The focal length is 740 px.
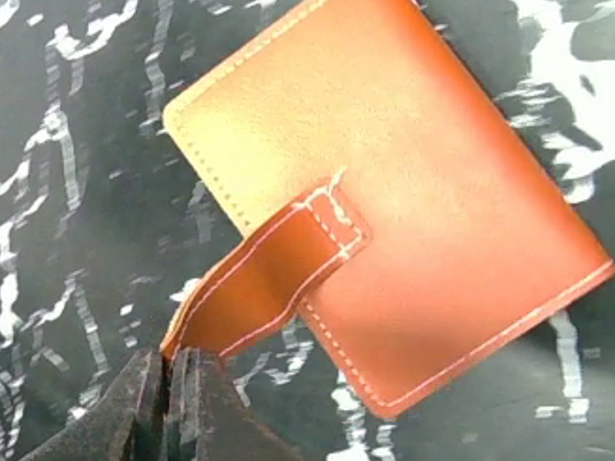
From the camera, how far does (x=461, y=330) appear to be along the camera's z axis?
197 millimetres

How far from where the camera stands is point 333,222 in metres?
0.20

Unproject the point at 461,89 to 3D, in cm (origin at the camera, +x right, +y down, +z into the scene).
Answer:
(3.9, -3.6, 20.0)

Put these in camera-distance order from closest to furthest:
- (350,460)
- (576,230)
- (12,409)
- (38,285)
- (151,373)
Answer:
(151,373) → (576,230) → (350,460) → (38,285) → (12,409)

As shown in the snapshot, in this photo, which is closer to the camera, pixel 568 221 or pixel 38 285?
pixel 568 221

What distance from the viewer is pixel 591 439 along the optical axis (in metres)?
0.21

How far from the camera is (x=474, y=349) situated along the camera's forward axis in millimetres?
196

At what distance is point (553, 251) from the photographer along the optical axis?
193 millimetres

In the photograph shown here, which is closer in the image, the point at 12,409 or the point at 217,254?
the point at 217,254

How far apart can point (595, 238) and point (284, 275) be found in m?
0.08

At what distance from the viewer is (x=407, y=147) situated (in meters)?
0.20

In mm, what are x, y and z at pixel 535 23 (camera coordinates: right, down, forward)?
(57, -52, 200)

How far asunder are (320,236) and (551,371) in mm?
75

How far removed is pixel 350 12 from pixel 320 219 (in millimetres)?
57

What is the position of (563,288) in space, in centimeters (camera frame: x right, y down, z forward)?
(6.3, 1.5, 19.2)

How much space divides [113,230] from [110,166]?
25 mm

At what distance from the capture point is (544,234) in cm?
19.3

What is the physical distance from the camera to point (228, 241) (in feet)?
0.84

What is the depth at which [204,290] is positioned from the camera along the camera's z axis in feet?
0.52

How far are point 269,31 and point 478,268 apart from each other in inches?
3.34

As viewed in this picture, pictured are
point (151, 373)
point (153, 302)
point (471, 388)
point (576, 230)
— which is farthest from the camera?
point (153, 302)

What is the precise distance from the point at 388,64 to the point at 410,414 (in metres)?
0.10

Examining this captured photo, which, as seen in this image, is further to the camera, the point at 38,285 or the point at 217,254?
the point at 38,285
